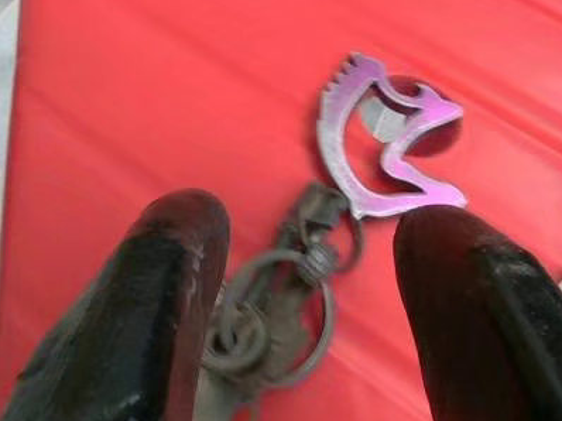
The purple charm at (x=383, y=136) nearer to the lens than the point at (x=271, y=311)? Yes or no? no
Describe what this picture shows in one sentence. A purple and silver charm attached to metal rings and a dull metallic piece lies on a red surface, with two dark gripper fingers in the foreground.
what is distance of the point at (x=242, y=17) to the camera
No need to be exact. about 20 cm
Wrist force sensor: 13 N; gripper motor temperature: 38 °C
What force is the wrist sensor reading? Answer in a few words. 13 N
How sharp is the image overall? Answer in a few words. Somewhat blurry and low resolution
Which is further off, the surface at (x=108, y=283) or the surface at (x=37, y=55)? the surface at (x=37, y=55)
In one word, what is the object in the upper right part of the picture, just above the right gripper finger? Charm
